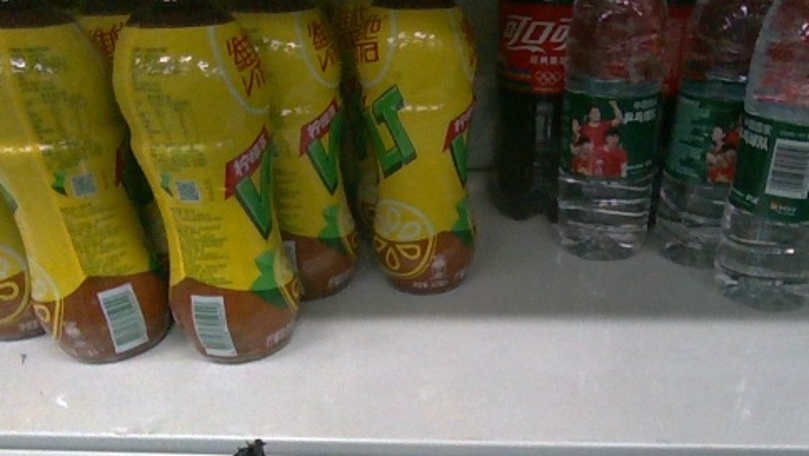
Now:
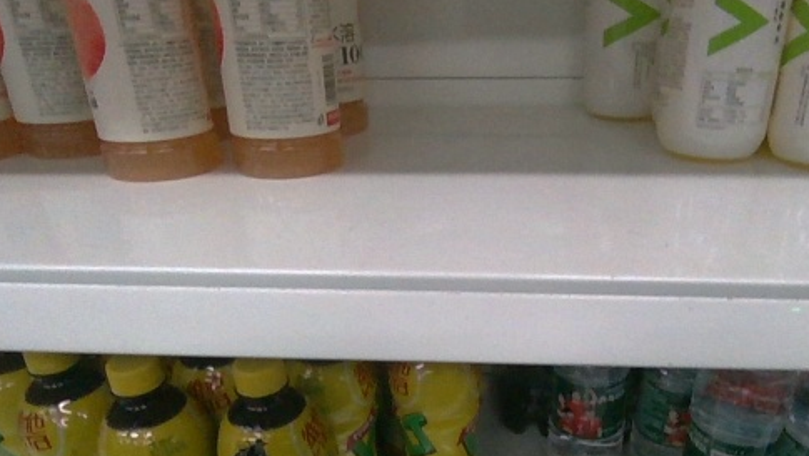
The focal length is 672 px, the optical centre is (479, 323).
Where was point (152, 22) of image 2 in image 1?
out of view
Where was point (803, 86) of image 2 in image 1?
out of view
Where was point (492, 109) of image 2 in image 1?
out of view
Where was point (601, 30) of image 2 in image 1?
out of view
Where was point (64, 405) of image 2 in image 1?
out of view
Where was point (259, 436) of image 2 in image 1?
[164, 37]
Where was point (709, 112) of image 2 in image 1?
out of view
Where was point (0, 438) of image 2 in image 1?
out of view
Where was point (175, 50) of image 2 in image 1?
out of view
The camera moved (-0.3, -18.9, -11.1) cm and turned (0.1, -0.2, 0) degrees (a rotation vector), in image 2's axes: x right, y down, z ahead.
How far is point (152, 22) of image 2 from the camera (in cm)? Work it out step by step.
In image 1: out of view, so can't triangulate
Depth by eye ≈ 34.0 cm
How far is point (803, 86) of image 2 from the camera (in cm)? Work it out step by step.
In image 1: out of view, so can't triangulate
Depth by eye ≈ 37.2 cm
